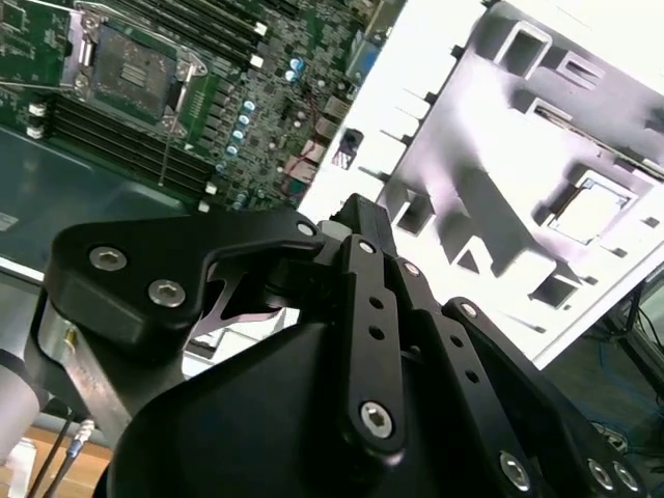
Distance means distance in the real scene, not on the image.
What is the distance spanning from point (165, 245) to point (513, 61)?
307 millimetres

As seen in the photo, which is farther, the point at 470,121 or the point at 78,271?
the point at 470,121

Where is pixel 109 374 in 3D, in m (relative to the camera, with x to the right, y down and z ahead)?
(-0.038, 0.022, 0.070)

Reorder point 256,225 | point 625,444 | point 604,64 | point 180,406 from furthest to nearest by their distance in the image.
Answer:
point 625,444 → point 604,64 → point 256,225 → point 180,406

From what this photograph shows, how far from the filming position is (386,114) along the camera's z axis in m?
0.18

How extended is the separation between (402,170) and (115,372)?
33.0 cm

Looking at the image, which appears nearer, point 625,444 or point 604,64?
point 604,64

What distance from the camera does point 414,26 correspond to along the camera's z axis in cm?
16.7

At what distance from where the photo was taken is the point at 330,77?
318 millimetres

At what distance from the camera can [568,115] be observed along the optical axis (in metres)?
0.32

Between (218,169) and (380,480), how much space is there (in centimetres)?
32.6

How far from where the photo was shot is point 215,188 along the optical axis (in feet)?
1.17

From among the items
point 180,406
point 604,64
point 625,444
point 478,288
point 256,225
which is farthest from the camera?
point 625,444

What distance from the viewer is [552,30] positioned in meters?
0.31

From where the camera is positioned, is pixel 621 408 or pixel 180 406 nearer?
pixel 180 406

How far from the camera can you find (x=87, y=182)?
343 mm

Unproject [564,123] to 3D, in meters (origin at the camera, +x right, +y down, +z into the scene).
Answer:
(0.186, -0.097, 0.323)

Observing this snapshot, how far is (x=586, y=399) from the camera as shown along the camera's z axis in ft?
5.70

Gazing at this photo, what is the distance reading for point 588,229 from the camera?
1.235 ft

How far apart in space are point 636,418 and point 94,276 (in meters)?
2.33

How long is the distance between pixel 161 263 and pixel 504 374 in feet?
0.28

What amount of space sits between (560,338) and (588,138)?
0.25 m

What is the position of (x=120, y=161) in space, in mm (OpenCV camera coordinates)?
(-185, -74, 360)
